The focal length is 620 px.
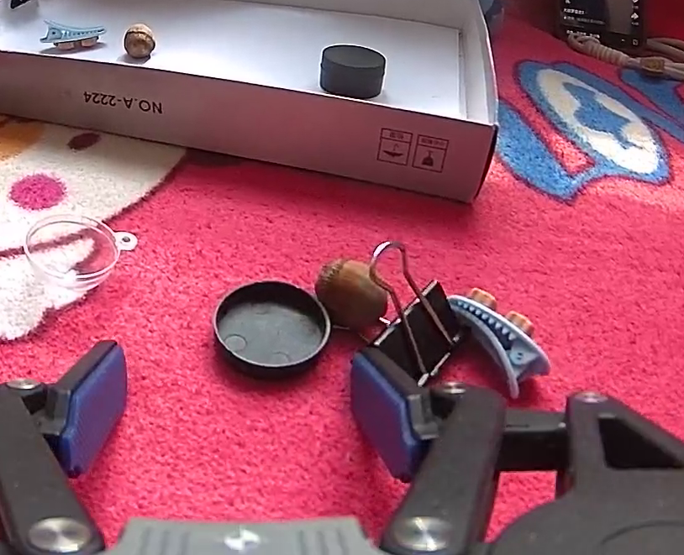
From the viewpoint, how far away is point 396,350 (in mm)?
164

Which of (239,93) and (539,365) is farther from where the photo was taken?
(239,93)

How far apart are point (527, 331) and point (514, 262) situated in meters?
0.045

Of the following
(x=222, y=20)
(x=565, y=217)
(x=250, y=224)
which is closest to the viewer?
(x=250, y=224)

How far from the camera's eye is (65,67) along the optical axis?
0.235 meters

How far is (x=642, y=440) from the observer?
0.080m

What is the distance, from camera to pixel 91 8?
1.252 feet

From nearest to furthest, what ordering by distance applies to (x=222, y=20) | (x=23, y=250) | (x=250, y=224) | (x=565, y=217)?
(x=23, y=250) → (x=250, y=224) → (x=565, y=217) → (x=222, y=20)

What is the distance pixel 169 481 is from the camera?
0.143 meters

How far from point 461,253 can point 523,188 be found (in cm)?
6.0

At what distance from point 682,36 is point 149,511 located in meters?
0.520

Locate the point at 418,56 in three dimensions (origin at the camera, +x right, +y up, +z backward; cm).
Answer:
(4.9, 13.2, -36.1)

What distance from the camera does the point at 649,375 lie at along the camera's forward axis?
183 millimetres

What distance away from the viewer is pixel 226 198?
231 mm

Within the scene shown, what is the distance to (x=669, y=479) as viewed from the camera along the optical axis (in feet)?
0.219

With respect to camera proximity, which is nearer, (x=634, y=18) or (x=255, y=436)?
(x=255, y=436)

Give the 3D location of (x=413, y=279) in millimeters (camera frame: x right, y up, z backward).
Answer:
(24, -1, -209)

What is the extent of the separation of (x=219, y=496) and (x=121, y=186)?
13.5 centimetres

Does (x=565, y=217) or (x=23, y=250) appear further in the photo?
(x=565, y=217)

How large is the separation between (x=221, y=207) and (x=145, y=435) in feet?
0.331

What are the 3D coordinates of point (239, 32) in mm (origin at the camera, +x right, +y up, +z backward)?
(-62, 152, -364)

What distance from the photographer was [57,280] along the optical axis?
0.185 meters

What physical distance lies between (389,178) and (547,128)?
4.52 inches
